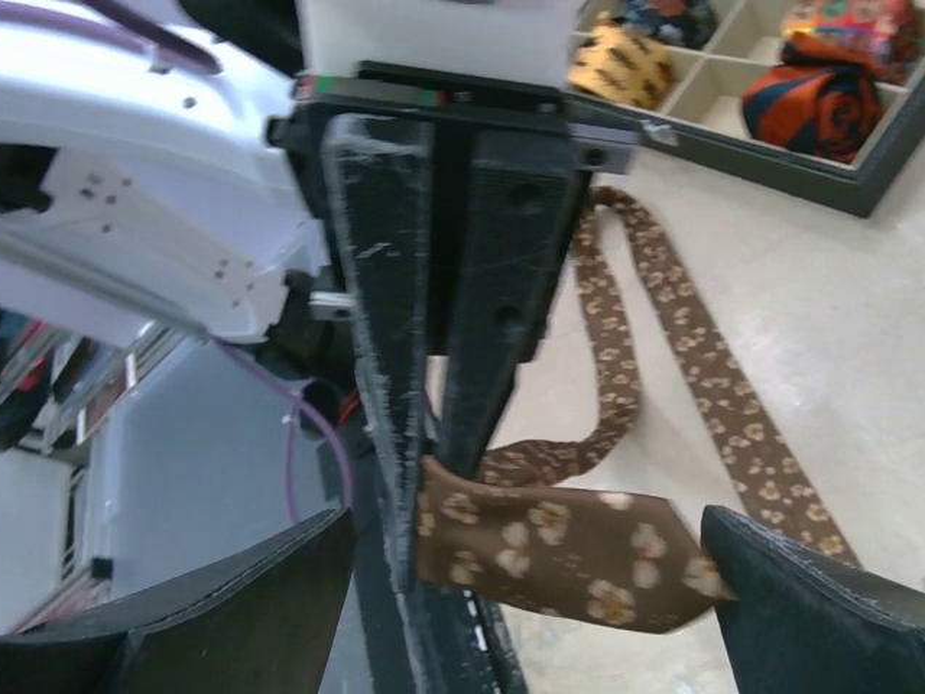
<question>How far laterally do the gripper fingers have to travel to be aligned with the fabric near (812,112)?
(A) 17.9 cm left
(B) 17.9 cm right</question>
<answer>(B) 17.9 cm right</answer>
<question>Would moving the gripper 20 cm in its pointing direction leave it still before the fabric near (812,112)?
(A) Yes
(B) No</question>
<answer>(A) Yes</answer>
